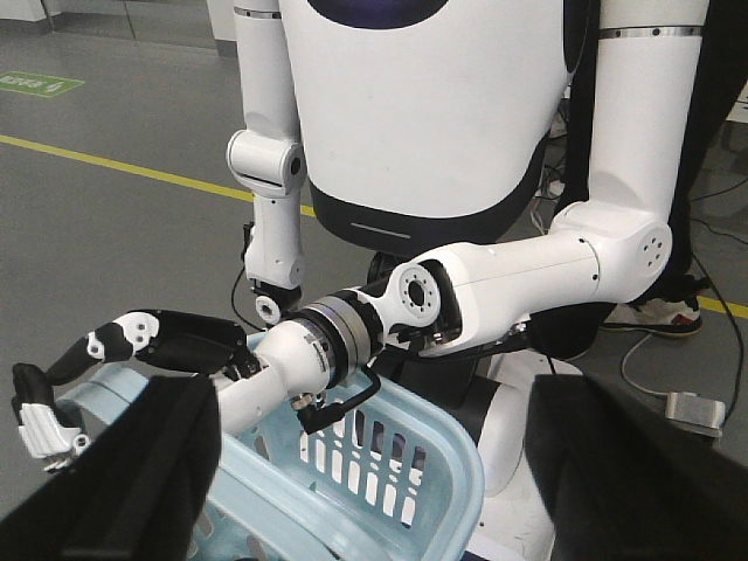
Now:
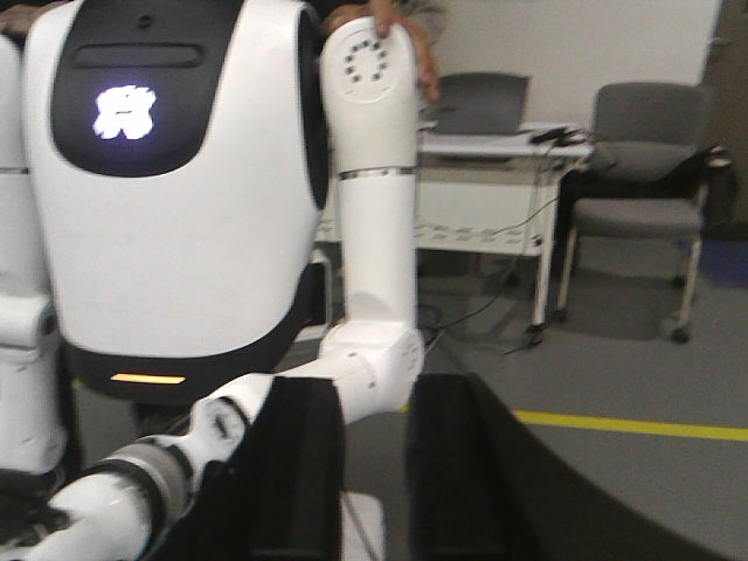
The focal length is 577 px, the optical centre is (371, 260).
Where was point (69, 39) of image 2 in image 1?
out of view
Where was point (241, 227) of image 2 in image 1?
[482, 89]
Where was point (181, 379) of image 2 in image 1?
[407, 236]
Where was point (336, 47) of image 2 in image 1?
out of view
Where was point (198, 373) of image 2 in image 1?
[423, 233]
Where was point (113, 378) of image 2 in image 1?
[348, 223]
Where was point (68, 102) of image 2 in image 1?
out of view
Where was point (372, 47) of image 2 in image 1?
out of view
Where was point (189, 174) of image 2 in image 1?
[433, 28]
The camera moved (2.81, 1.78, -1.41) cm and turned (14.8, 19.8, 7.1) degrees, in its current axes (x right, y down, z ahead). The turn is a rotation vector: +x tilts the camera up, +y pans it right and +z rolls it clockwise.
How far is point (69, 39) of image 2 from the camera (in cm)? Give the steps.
In image 1: out of view, so can't triangulate
Depth ≈ 57.5 cm
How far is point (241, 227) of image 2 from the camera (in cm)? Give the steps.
In image 1: (482, 89)
Lens distortion: small
Corrected for the turn = (482, 89) rotated by (-14.8, -19.8, -7.1) degrees = (267, 244)
Disparity in x = 267 − 241 = 26 px
Pixels from centre = 267 − 371 = -104 px
Depth = (focal length × move right − pixels from centre × move ahead) / disparity = (577 × 2.81 − (-104) × (-1.41)) / 26 = (1621.37 − 146.64) / 26 = 1474.73 / 26 = 56.7 cm
